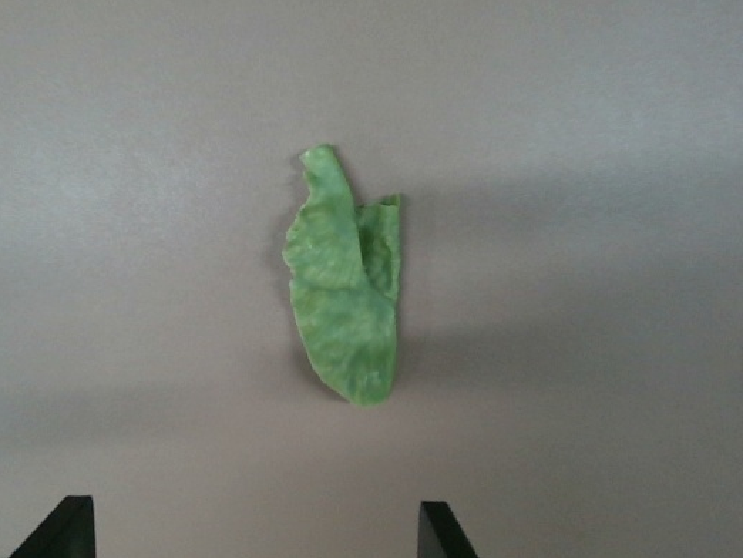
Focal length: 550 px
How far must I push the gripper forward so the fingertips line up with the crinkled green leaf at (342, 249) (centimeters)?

Roughly 13.9 cm.

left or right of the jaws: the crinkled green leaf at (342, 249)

Right.

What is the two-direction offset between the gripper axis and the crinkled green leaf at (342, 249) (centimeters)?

3.7 cm right, 8.7 cm up.

